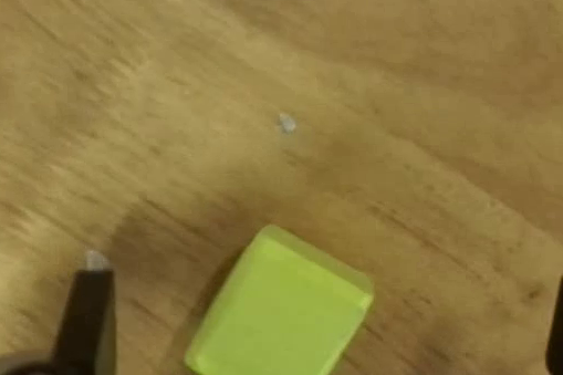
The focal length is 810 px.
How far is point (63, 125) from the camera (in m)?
0.19
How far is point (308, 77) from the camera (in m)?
0.19
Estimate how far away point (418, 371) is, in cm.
20.3
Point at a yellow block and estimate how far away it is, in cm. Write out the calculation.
Position in the image: (281, 325)
Endpoints: (219, 288), (340, 358)
Apparent size = √((340 − 219)² + (358 − 288)²) = 140 px
Real size ≈ 3.1 cm
Depth = focal length × real size ÷ apparent size = 810 × 3.1 ÷ 140 = 17.9 cm
